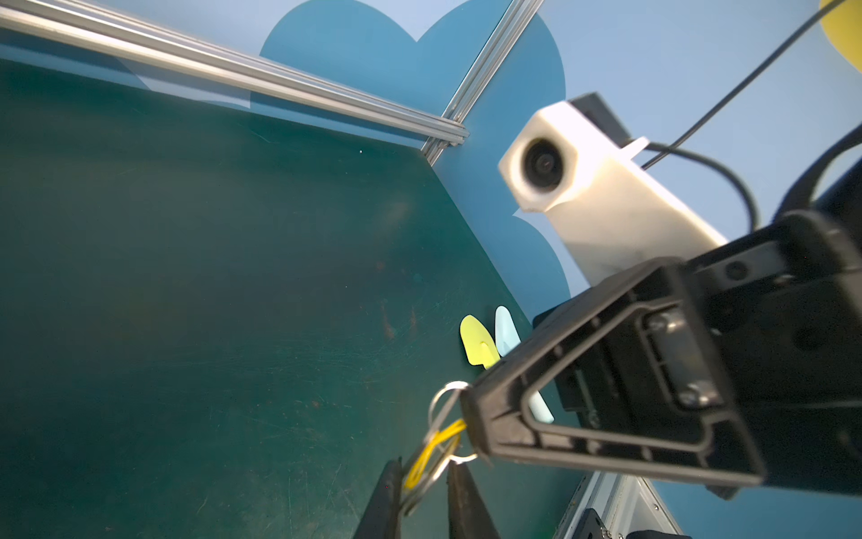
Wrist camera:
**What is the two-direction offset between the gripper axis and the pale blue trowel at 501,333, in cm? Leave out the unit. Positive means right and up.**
(+13.6, -20.0)

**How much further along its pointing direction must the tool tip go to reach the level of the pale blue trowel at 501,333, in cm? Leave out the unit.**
37.0

